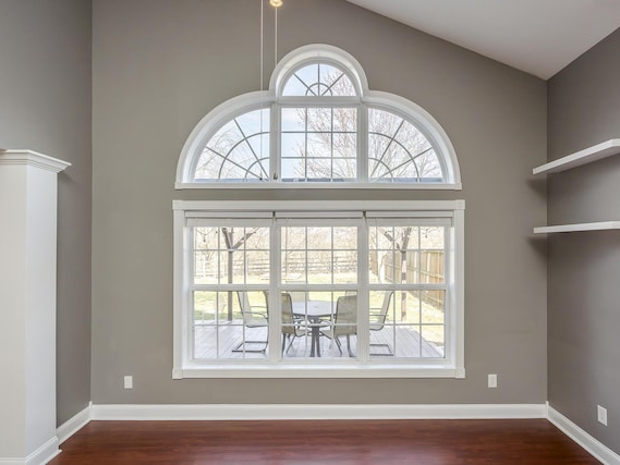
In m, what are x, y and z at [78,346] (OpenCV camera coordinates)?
(-2.00, 0.99, 3.33)

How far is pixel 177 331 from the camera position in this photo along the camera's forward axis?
3.46 m

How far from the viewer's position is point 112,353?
3.49m

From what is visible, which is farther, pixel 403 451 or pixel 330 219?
pixel 330 219

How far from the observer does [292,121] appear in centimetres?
361

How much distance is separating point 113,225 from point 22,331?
113 cm

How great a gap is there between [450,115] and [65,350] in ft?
12.8

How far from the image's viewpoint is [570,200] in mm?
3087

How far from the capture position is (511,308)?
11.2ft

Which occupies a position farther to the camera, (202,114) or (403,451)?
(202,114)

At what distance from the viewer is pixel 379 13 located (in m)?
3.43

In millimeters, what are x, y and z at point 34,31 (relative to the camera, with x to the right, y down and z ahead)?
(-2005, -1468, 2801)

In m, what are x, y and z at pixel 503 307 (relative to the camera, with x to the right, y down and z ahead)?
(1.78, 0.69, 3.42)

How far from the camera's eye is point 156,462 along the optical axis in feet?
9.23

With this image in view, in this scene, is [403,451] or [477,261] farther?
[477,261]

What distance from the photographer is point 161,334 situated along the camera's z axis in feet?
11.4

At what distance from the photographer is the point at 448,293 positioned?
3531mm

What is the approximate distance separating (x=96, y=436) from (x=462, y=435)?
3.06 metres

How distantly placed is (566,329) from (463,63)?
252 centimetres

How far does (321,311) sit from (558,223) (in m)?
2.24

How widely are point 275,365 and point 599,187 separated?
3028 millimetres
